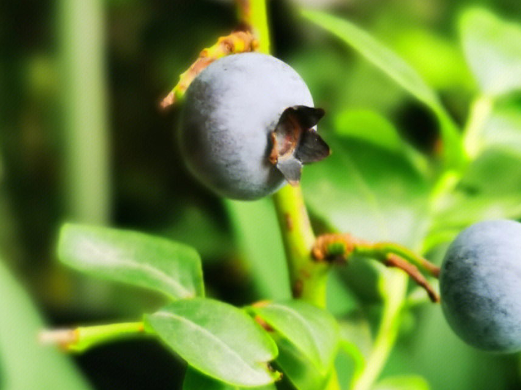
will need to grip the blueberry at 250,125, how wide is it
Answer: 1.2 centimetres
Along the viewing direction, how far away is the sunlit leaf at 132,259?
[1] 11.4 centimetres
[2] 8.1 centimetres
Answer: 1
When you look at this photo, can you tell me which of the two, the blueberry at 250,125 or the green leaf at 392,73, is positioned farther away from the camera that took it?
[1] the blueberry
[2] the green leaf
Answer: 2
